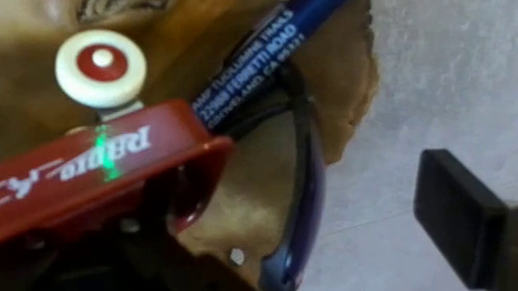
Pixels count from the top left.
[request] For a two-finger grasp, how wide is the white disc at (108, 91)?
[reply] 21 mm
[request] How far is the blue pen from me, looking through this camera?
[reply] 155 mm
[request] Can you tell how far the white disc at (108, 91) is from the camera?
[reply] 132 mm
